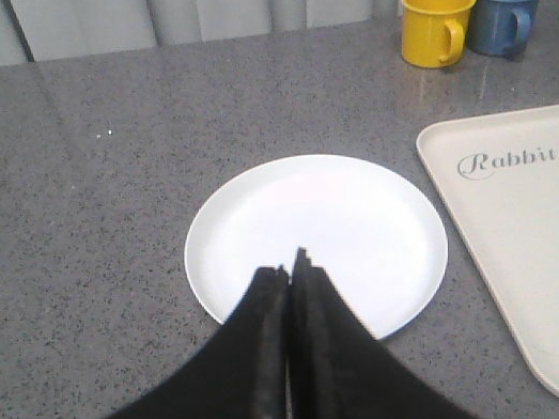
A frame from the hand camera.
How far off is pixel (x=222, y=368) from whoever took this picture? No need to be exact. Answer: About 77 mm.
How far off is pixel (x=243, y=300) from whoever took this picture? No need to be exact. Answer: About 104 mm.
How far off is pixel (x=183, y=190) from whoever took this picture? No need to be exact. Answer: About 458 mm.
